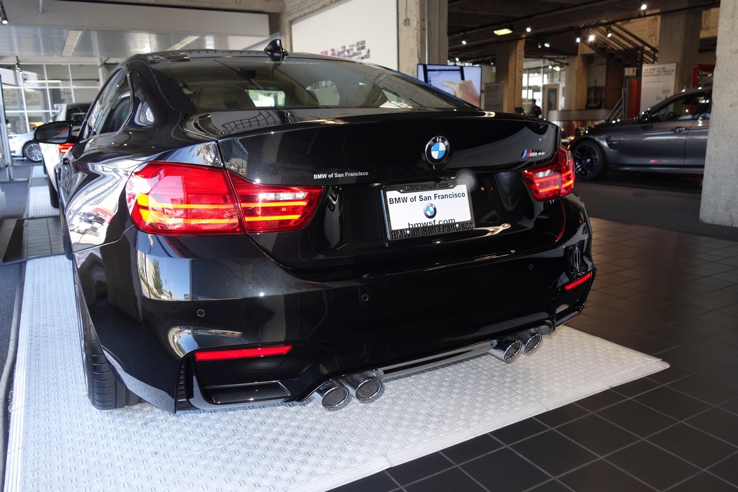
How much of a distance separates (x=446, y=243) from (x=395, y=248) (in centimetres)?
17

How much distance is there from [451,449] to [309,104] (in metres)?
1.26

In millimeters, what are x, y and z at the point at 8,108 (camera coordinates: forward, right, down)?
(24094, -14952, -5722)

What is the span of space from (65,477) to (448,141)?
1.57 meters

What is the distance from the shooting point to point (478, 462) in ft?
6.17

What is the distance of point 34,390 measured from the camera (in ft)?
7.89

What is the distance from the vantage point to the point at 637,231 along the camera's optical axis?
554cm

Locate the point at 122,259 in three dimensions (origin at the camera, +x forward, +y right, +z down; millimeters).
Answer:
(1525, -648, 36)

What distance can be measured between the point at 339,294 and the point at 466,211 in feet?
1.55

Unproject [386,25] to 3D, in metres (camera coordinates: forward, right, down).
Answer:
(8.31, 0.25, -3.16)

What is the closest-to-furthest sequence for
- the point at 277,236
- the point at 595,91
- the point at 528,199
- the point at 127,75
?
the point at 277,236, the point at 528,199, the point at 127,75, the point at 595,91

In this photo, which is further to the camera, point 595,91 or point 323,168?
point 595,91

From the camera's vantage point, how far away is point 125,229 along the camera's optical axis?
4.98 feet

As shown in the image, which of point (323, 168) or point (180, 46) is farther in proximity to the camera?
point (180, 46)

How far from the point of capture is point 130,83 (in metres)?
2.08

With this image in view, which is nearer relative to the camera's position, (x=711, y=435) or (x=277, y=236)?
(x=277, y=236)

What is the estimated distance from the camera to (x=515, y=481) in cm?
178

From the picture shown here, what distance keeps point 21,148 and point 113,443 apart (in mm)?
17422

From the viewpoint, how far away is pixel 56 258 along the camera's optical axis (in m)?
4.66

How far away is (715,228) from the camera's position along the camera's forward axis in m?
5.63

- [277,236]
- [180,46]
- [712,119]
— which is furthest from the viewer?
[180,46]

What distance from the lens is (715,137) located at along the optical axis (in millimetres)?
5602

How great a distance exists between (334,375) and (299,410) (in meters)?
0.81
